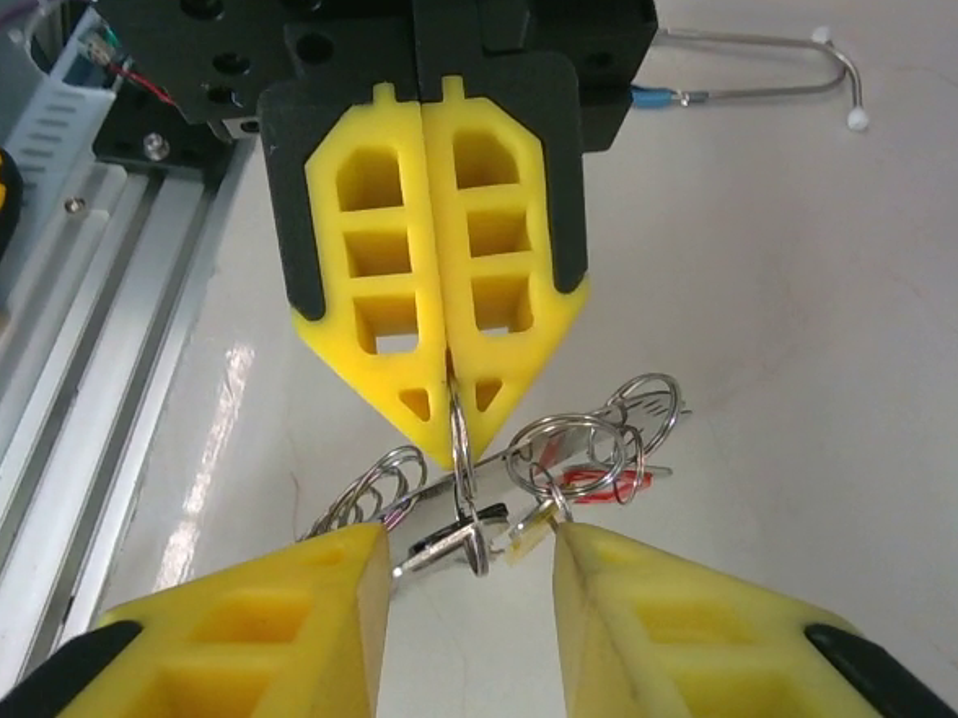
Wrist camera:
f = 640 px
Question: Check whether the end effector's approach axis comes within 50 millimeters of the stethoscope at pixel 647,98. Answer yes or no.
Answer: no

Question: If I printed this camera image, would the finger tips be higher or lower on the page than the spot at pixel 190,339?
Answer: lower

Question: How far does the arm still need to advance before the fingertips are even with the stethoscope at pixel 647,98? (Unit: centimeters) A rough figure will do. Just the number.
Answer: 34

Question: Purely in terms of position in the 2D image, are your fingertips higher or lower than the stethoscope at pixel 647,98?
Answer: lower

